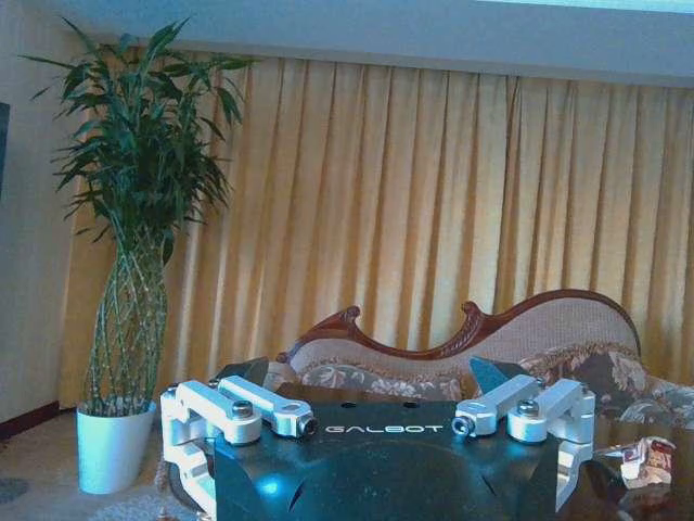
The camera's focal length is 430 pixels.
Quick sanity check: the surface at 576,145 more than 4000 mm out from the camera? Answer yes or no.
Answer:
No.
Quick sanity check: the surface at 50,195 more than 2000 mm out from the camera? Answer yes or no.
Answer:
Yes.
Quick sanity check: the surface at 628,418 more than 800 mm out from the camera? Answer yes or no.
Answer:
Yes.
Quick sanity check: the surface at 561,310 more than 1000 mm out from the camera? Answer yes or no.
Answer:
Yes.
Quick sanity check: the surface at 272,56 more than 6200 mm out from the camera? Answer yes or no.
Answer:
No.
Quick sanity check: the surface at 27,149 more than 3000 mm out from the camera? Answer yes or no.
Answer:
No.
